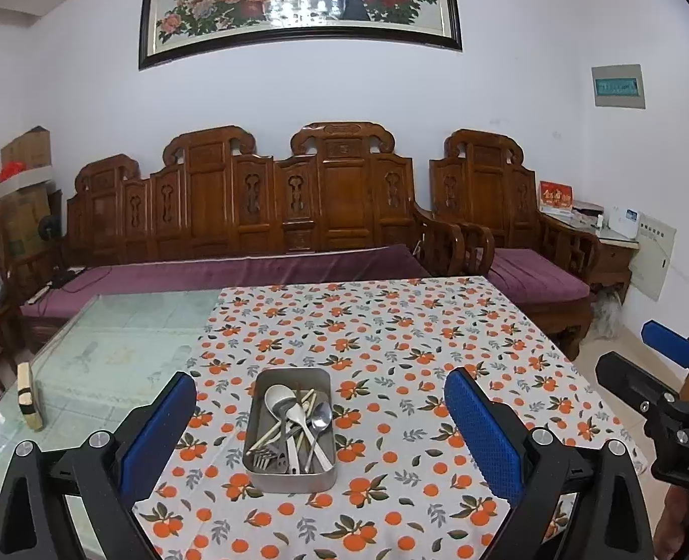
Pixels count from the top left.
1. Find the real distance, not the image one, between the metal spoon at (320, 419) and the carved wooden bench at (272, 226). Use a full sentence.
From the metal spoon at (320, 419) to the carved wooden bench at (272, 226) it is 120.1 cm.
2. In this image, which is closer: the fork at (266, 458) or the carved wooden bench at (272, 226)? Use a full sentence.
Weighing the fork at (266, 458) against the carved wooden bench at (272, 226) for camera distance, the nearer is the fork.
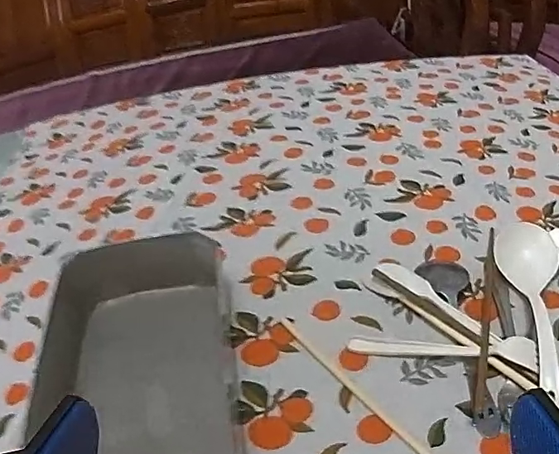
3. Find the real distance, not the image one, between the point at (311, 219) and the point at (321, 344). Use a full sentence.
From the point at (311, 219) to the point at (321, 344) it is 14.1 cm.
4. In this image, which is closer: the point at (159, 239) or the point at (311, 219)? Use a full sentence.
Weighing the point at (159, 239) against the point at (311, 219) for camera distance, the nearer is the point at (159, 239).
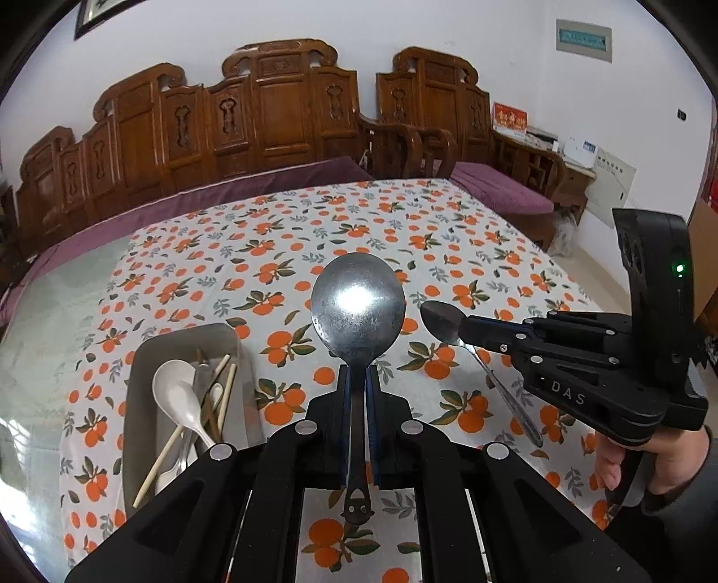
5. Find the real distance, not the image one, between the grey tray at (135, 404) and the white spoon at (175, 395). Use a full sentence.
From the grey tray at (135, 404) to the white spoon at (175, 395) it is 4.6 cm.
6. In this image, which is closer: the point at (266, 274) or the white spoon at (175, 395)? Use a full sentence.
Weighing the point at (266, 274) against the white spoon at (175, 395) for camera distance, the nearer is the white spoon at (175, 395).
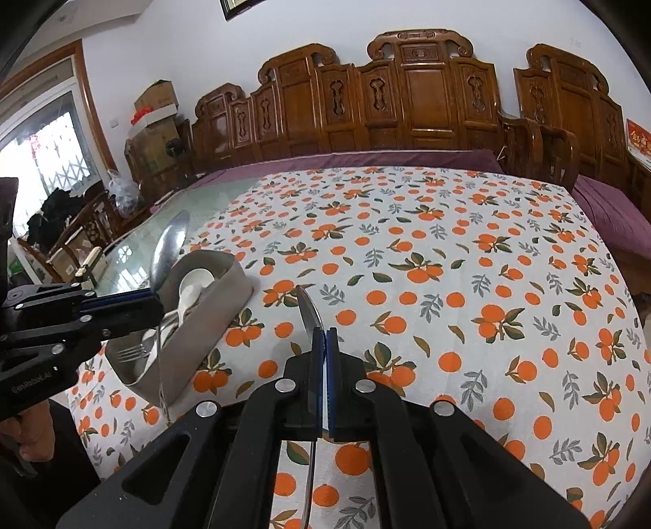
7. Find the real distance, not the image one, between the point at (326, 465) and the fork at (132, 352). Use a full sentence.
From the point at (326, 465) to the fork at (132, 352) it is 29.0 cm.
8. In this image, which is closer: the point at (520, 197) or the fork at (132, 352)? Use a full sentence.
Weighing the point at (520, 197) against the fork at (132, 352) for camera distance, the nearer is the fork at (132, 352).
